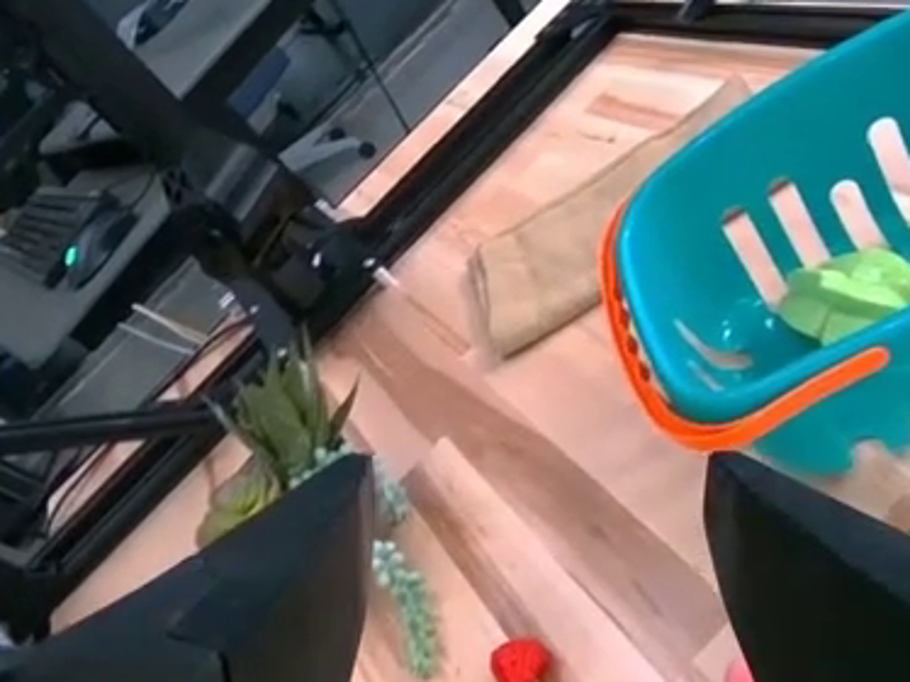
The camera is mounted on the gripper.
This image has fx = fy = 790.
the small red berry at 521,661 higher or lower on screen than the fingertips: lower
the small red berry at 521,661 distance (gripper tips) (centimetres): 28.0
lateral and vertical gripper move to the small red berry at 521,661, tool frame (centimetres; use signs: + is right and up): 1.0, -20.4
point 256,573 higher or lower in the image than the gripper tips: lower
